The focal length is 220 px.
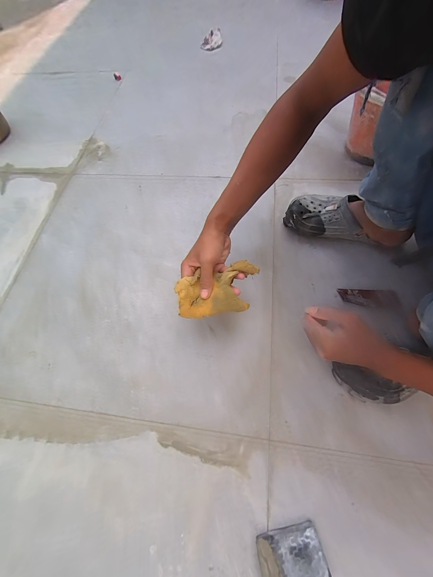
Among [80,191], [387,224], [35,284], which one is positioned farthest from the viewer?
[80,191]

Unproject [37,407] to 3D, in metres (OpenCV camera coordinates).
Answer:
(-0.327, 0.218, 0.402)

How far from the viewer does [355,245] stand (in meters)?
0.482

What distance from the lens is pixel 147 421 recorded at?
383mm

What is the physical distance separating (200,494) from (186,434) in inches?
3.24

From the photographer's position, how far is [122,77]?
32.81 inches

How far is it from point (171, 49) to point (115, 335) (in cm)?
119.2

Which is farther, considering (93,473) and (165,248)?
(165,248)

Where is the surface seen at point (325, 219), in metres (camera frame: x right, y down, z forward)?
(0.234, -0.149, 0.474)

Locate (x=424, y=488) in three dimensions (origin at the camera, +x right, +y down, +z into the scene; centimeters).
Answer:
(30.4, 29.3, 32.3)

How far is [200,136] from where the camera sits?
2.267 ft

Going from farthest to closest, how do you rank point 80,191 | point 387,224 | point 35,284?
1. point 80,191
2. point 35,284
3. point 387,224

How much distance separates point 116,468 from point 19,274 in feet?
1.540

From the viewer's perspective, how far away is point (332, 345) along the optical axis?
0.336 m

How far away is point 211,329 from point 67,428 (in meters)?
0.304

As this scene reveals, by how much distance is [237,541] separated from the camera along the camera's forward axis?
0.316 metres

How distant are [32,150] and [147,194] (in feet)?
1.372

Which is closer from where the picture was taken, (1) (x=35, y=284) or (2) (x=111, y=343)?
(2) (x=111, y=343)

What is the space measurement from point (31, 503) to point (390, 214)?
77.0 cm

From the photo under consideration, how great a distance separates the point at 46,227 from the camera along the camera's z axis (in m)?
0.572

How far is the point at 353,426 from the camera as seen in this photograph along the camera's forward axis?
360 mm

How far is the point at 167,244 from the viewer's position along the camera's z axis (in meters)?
0.532

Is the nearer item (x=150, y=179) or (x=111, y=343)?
(x=111, y=343)
